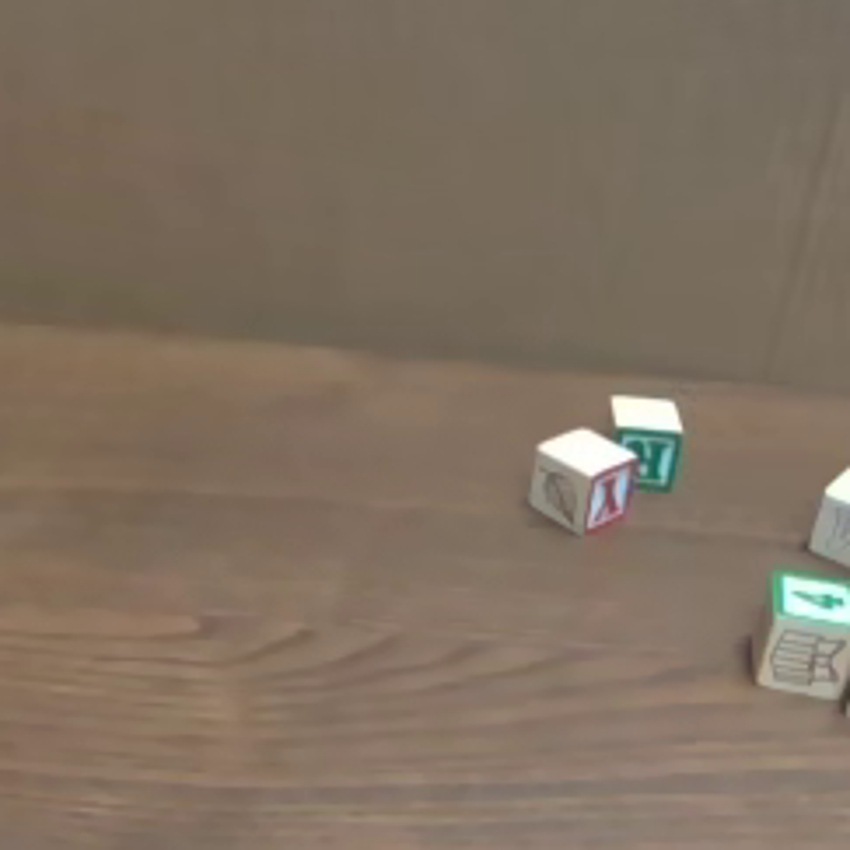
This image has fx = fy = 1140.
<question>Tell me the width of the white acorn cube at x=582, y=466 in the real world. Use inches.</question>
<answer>1.6 in</answer>
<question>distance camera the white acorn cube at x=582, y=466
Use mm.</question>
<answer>460 mm</answer>
